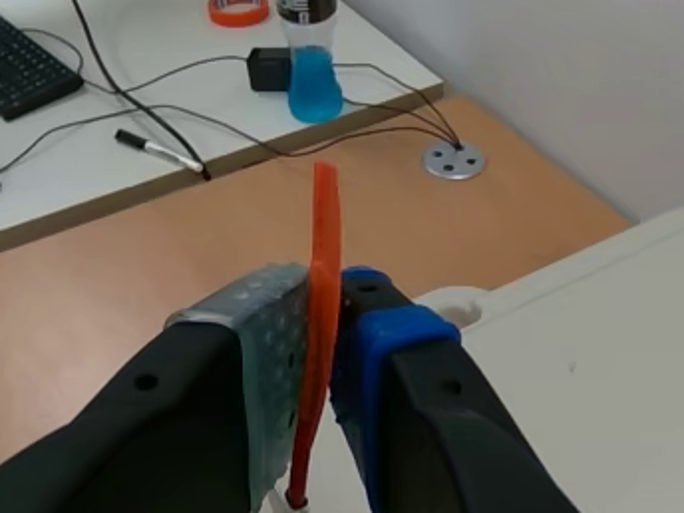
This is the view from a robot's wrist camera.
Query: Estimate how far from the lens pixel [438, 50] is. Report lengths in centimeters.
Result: It's roughly 107.1 centimeters from the lens.
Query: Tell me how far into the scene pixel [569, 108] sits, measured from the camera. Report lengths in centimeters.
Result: Looks like 87.4 centimeters.
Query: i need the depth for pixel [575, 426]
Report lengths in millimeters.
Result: 403 millimeters or so.
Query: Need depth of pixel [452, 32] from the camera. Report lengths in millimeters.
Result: Its depth is about 1023 millimeters.
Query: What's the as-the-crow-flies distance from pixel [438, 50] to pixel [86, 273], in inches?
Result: Somewhere around 21.8 inches.
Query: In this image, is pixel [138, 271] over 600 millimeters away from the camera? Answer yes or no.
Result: yes
